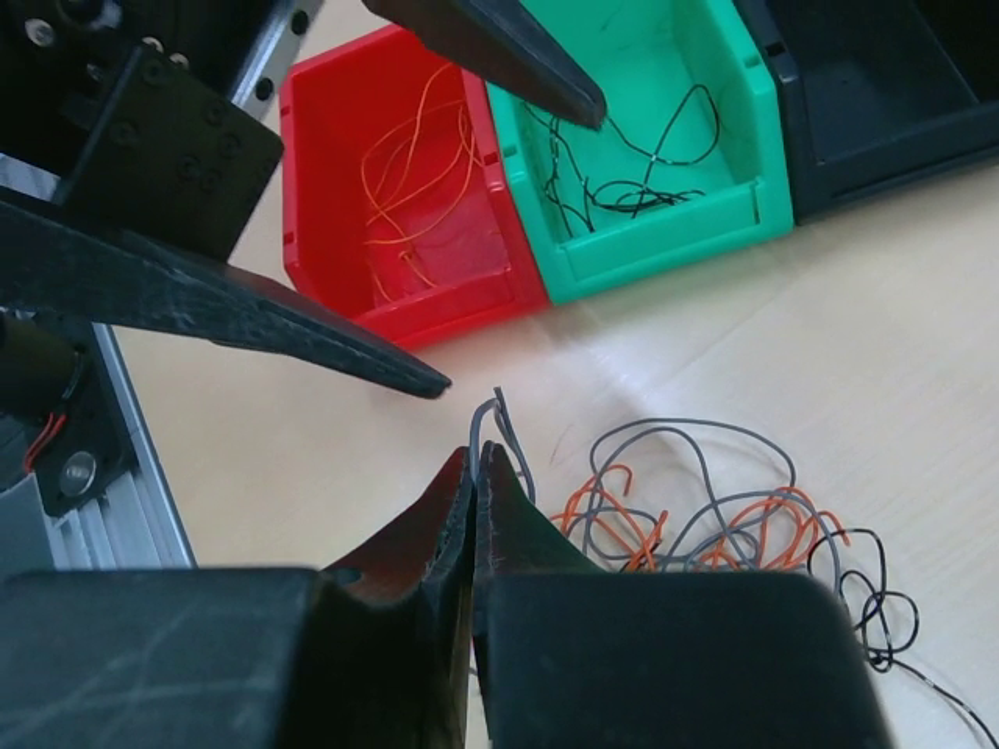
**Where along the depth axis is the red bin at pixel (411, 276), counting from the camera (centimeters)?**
37.4 cm

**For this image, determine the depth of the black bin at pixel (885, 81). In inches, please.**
12.7 in

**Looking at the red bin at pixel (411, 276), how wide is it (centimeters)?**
11.7 cm

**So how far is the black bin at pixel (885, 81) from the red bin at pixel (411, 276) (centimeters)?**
28.1 cm

